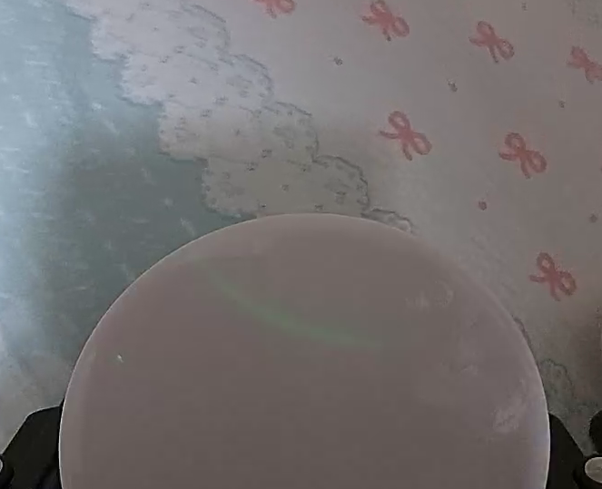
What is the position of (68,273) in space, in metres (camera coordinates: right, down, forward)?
(-0.059, 0.008, 0.134)

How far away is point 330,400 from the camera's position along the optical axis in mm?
76

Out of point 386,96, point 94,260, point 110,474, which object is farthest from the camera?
point 386,96

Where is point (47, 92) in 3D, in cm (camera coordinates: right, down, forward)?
(-7.3, -4.4, 14.6)

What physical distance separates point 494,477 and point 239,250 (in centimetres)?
5.1

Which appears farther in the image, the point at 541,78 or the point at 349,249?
the point at 541,78

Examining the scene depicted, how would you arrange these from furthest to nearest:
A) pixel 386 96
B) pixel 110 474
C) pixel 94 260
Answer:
pixel 386 96
pixel 94 260
pixel 110 474

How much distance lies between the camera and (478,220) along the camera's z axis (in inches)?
5.91

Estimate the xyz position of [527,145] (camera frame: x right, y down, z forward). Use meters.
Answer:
(0.068, -0.029, 0.158)

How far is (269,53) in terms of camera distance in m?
0.156

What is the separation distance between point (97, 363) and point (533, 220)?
125 mm

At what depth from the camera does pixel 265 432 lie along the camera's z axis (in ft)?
0.243

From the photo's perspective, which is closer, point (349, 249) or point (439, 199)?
point (349, 249)

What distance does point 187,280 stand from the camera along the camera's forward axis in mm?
79

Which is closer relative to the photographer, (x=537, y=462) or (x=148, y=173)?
(x=537, y=462)

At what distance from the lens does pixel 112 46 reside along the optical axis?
15.2cm

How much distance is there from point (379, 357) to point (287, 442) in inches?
0.69

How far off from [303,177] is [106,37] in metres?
0.074

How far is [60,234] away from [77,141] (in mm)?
27

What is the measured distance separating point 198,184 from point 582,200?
0.113m

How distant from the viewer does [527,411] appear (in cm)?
7.7

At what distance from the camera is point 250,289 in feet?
0.259

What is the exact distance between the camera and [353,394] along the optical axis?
7.6 centimetres
